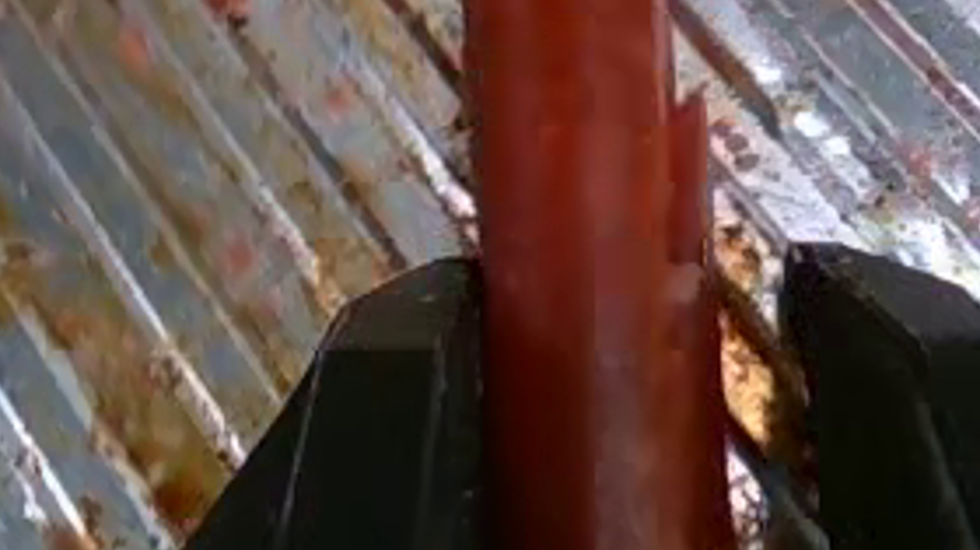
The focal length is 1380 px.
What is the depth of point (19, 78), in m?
0.113
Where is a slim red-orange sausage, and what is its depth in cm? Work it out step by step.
Position in the image: (586, 289)
Edge pixels: (485, 286), (709, 275)
Size in pixels = √((709 − 485)² + (286 − 275)²) = 224 px
True size ≈ 1.5 cm
Depth = focal length × true size ÷ size in pixels = 1380 × 1.5 ÷ 224 = 9.2 cm
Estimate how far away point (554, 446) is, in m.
0.086
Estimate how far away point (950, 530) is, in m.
0.067
